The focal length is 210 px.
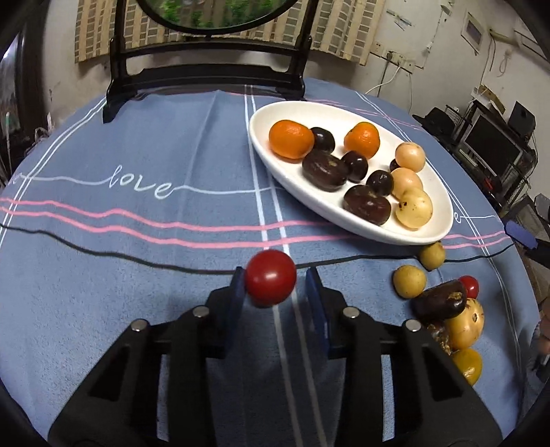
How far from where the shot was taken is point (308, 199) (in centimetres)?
14.3

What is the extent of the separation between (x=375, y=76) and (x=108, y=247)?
129.2 centimetres

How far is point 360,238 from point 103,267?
7.75 inches

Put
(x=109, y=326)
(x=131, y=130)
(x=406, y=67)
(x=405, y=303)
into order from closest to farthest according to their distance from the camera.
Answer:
(x=109, y=326), (x=405, y=303), (x=131, y=130), (x=406, y=67)

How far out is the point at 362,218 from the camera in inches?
6.11

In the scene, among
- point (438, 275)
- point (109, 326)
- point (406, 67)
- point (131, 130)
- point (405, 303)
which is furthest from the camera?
point (406, 67)

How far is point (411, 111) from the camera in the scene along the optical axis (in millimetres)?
1028

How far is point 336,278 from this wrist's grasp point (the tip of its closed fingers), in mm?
45

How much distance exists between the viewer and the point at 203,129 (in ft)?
0.751

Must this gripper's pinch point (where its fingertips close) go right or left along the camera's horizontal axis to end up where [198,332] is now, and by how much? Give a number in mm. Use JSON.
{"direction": "left", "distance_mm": 28}

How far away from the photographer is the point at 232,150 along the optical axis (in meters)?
0.214

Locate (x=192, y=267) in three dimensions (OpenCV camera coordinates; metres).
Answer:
(-0.053, 0.031, 0.125)

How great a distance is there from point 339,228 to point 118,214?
179 millimetres

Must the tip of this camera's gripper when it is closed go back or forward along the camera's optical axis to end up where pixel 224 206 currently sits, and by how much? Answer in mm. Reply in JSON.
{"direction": "forward", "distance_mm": 32}

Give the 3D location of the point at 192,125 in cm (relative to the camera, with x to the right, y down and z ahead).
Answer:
(-10.5, -11.7, 23.5)

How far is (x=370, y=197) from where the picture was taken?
0.156 meters

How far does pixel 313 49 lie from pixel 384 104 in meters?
0.499

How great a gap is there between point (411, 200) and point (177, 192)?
0.669 ft

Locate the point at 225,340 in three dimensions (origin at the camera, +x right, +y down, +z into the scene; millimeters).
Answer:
(-18, 45, 68)

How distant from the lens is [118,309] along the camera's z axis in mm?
93

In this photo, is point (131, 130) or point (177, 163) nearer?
point (177, 163)

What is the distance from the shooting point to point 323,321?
3.08 inches

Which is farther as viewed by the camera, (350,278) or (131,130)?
(131,130)

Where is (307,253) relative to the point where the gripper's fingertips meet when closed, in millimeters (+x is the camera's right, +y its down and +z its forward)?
(23, -10, 16)

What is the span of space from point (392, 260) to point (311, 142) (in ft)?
0.435

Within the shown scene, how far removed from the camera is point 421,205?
15.7 cm

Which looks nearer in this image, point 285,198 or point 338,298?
point 338,298
